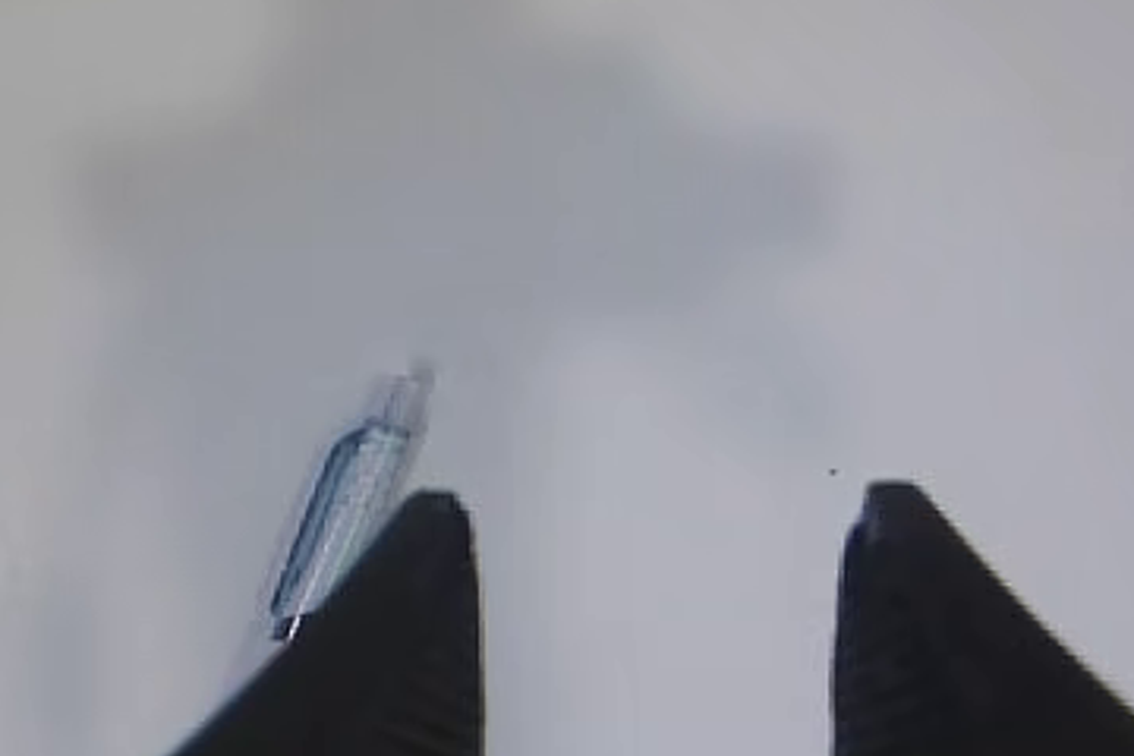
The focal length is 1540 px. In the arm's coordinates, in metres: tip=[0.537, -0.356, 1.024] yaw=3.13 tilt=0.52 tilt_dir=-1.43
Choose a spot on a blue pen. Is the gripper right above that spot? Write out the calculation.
Blue pen: at (354, 496)
Where the gripper would land: (722, 405)
Offset right in the picture ≈ -0.083 m
Offset up in the picture ≈ -0.020 m
Picture right, in the arm's axes = (cos(yaw), sin(yaw)) = (cos(3.13), sin(3.13)) = (-1.000, 0.012)
Picture up, in the arm's axes = (-sin(yaw), cos(yaw)) = (-0.012, -1.000)
Move = offset right * picture right + offset up * picture up = -0.083 * (-1.000, 0.012) + (-0.020) * (-0.012, -1.000) = (0.083, 0.019) m
Goal = tip + move = (0.537, -0.356) + (0.083, 0.019) = (0.620, -0.337) m
Distance to move = sqrt(0.083^2 + 0.019^2) = 0.085 m
Lined up (within 0.02 m)? 0.085 >= 0.02, so no
